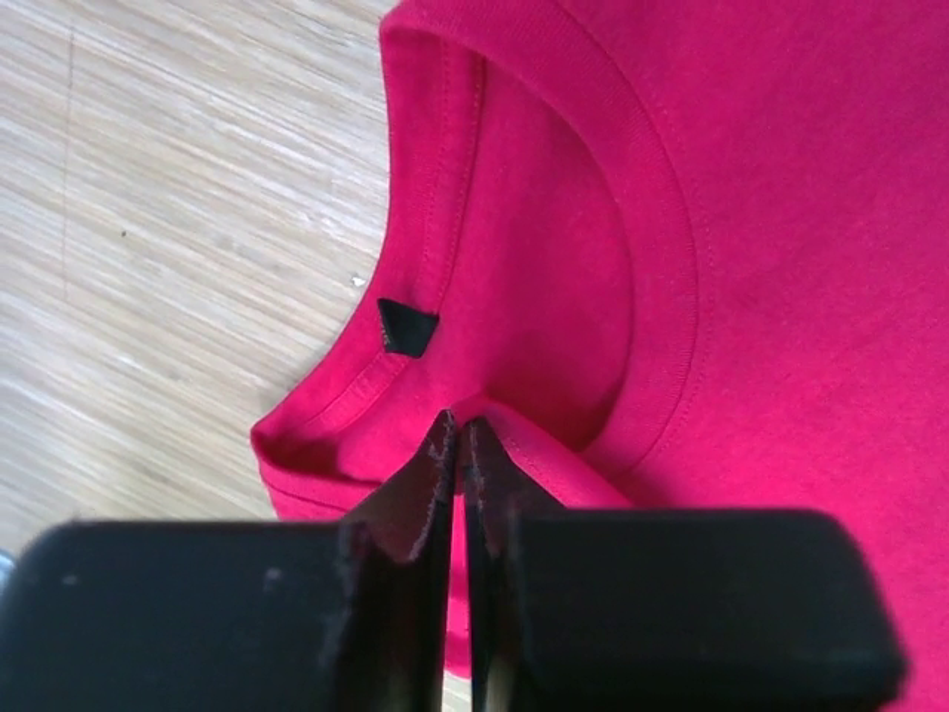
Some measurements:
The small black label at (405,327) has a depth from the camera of seventeen centimetres.
